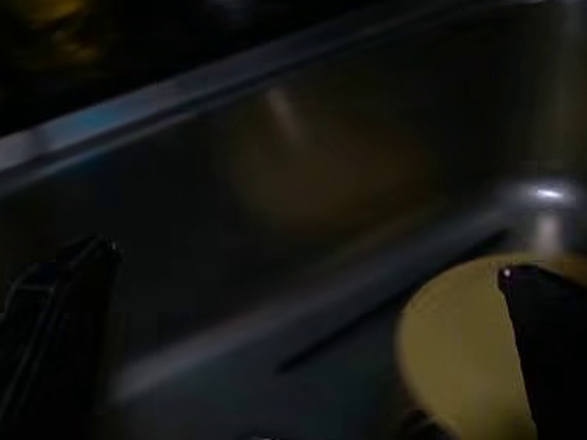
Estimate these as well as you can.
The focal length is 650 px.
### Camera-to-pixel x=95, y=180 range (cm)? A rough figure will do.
About 39 cm

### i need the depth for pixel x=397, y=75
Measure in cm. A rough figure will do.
About 46 cm

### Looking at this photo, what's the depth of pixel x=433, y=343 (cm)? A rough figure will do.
About 46 cm

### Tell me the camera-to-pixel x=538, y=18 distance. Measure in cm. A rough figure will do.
About 47 cm

